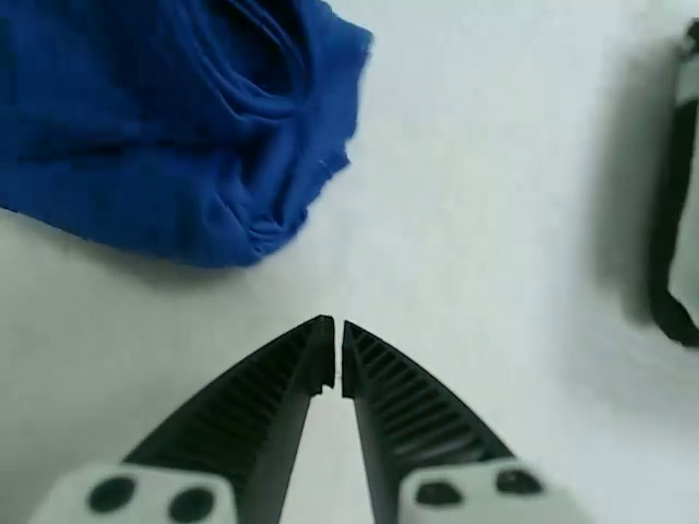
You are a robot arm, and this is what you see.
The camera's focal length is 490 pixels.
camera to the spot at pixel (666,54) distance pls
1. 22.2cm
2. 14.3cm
1.
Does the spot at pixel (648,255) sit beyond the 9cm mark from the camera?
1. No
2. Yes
2.
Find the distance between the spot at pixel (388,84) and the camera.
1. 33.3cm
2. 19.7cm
2.
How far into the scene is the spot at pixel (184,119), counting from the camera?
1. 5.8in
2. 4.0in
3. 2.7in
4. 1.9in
1.
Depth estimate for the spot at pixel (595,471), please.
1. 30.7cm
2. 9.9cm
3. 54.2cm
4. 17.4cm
4.
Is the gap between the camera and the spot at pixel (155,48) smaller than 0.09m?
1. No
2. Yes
1.
